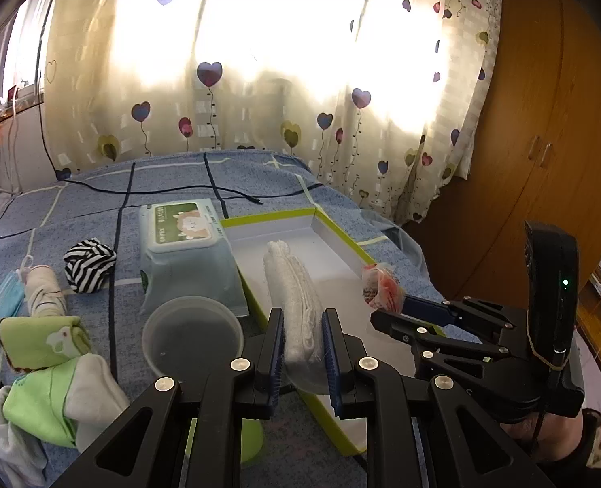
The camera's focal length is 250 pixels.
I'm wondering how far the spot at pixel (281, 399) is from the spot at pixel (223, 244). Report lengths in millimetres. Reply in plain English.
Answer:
Going straight from the spot at pixel (223, 244) to the spot at pixel (281, 399) covers 143 mm.
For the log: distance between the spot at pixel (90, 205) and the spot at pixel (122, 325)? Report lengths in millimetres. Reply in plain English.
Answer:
A string stretched from the spot at pixel (90, 205) to the spot at pixel (122, 325) would measure 266 mm.
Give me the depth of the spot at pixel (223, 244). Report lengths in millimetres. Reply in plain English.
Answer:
Relative to the camera, the spot at pixel (223, 244) sits at a depth of 216 mm.
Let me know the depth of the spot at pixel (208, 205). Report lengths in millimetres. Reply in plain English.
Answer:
The z-distance from the camera to the spot at pixel (208, 205) is 279 mm.
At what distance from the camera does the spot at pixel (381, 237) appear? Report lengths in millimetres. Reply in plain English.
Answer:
Along the camera's viewing axis, the spot at pixel (381, 237) is 402 mm out.
